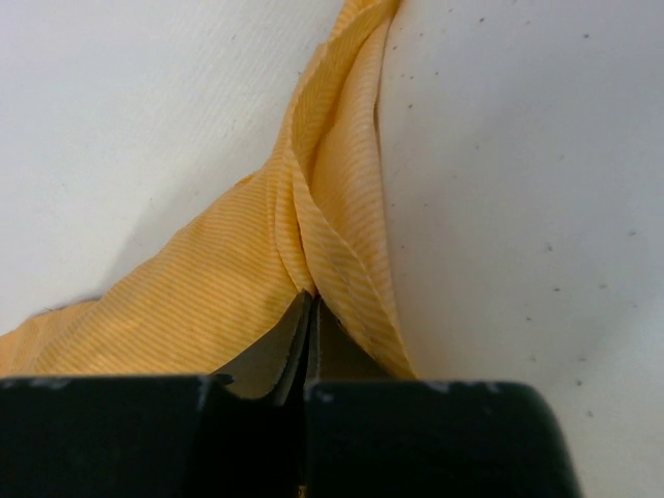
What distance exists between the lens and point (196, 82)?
0.833ft

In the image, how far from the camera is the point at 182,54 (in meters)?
0.250

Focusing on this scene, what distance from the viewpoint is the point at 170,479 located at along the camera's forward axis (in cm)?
2.8

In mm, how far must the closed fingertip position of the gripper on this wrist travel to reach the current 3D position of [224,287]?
44

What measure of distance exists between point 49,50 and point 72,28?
2.4 centimetres

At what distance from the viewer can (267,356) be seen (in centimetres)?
8.7

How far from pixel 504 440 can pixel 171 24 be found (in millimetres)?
286

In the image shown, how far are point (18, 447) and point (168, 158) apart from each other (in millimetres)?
272

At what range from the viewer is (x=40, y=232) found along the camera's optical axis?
0.320 metres

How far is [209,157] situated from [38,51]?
0.141 metres

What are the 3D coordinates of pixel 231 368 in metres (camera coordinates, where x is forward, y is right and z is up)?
(0.081, -0.019, -0.023)

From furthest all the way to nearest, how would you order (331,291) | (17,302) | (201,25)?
(17,302) > (201,25) > (331,291)

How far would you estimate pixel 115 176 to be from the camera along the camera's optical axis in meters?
0.289

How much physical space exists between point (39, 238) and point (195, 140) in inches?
6.52

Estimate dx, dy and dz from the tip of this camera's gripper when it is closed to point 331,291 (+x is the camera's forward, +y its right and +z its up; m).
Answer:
(-0.018, 0.006, 0.005)

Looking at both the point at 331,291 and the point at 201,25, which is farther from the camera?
the point at 201,25

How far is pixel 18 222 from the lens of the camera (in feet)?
1.054

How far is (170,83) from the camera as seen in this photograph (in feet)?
0.846

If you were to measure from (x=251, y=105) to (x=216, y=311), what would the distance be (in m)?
0.141

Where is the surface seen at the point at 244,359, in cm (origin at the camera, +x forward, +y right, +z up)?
(8.6, -1.8, -2.3)

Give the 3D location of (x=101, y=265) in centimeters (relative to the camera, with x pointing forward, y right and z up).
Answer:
(31.3, -17.7, -0.9)

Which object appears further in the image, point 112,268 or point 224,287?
point 112,268

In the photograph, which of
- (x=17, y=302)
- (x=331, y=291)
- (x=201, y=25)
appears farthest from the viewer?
(x=17, y=302)

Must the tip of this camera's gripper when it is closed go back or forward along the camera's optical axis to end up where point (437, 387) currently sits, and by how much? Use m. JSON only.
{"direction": "back", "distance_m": 0.117}

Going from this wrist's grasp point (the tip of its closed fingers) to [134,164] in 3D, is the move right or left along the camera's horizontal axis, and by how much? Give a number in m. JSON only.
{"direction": "left", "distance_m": 0.131}

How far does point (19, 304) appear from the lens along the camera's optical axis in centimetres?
34.4

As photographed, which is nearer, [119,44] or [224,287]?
[224,287]
